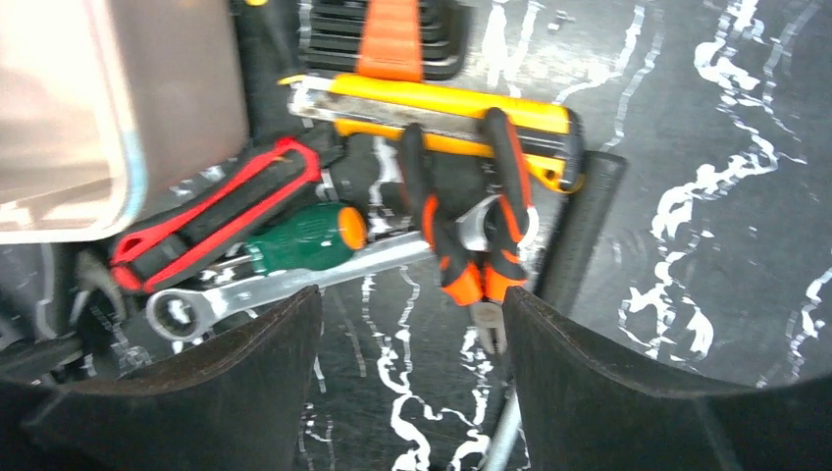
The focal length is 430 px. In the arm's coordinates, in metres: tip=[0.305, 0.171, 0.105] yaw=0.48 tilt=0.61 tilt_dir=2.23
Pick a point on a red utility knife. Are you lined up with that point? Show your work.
Red utility knife: pixel (175, 242)
Spot straight below the gripper: (426, 242)
Error right in the picture ~ -0.137 m
Error up in the picture ~ -0.005 m
Picture right, in the arm's axes = (cos(yaw), sin(yaw)) = (cos(0.48), sin(0.48)) = (0.887, 0.462)
Picture up, in the arm's axes = (-sin(yaw), cos(yaw)) = (-0.462, 0.887)
Move = error right * picture right + error up * picture up = -0.137 * (0.887, 0.462) + (-0.005) * (-0.462, 0.887) = (-0.119, -0.068) m
Target = tip + move = (0.305, 0.171) + (-0.119, -0.068) = (0.186, 0.103) m
Distance to move = sqrt((-0.119)**2 + (-0.068)**2) = 0.137 m
Lined up (within 0.02 m)? 0.137 >= 0.02, so no
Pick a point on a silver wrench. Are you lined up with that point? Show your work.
Silver wrench: pixel (182, 311)
Spot straight below the gripper: (426, 242)
Error right in the picture ~ -0.155 m
Error up in the picture ~ -0.057 m
Picture right, in the arm's axes = (cos(yaw), sin(yaw)) = (cos(0.48), sin(0.48)) = (0.887, 0.462)
Picture up, in the arm's axes = (-sin(yaw), cos(yaw)) = (-0.462, 0.887)
Move = error right * picture right + error up * picture up = -0.155 * (0.887, 0.462) + (-0.057) * (-0.462, 0.887) = (-0.111, -0.122) m
Target = tip + move = (0.305, 0.171) + (-0.111, -0.122) = (0.194, 0.049) m
Distance to move = sqrt((-0.111)**2 + (-0.122)**2) = 0.165 m
Lined up (within 0.02 m)? 0.165 >= 0.02, so no
